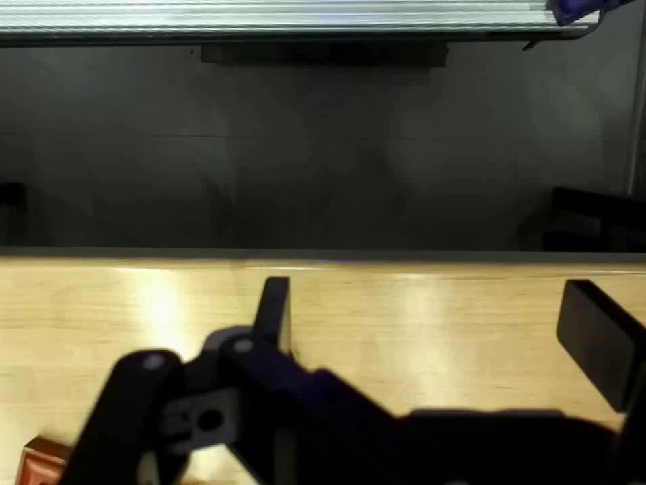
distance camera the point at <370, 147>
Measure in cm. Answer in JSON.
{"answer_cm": 102.0}
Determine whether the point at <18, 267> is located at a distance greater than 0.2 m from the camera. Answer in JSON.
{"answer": true}
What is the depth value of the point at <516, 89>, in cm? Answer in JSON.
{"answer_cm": 98.1}
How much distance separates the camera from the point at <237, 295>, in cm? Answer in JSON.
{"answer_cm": 32.0}
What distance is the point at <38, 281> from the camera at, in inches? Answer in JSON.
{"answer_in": 13.3}
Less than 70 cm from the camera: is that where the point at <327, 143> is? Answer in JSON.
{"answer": false}
